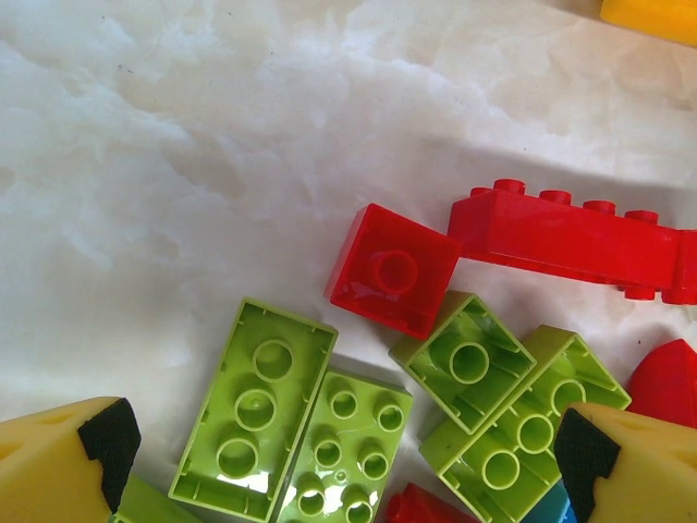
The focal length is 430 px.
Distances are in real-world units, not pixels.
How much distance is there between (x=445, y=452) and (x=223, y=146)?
0.123 metres

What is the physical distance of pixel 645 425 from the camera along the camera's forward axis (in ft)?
0.257

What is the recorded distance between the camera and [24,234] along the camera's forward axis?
132 mm

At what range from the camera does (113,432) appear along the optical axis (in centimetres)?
8.6

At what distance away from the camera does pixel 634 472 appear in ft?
0.231

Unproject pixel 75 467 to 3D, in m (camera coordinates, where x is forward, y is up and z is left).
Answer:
(0.075, -0.036, 0.047)

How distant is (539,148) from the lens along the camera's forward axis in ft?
0.524

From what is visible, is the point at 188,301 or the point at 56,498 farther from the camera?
the point at 188,301

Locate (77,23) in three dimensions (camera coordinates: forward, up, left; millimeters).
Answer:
(134, 77, 83)

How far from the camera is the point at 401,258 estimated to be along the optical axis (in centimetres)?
13.0

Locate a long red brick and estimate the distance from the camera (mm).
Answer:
(566, 241), 126 mm

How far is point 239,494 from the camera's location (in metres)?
0.134

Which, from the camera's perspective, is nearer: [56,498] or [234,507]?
[56,498]

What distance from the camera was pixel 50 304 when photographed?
0.439 ft

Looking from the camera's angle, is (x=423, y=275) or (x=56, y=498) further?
(x=423, y=275)

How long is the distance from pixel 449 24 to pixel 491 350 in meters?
0.116

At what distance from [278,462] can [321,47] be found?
0.456 feet

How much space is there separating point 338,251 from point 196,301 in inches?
1.96
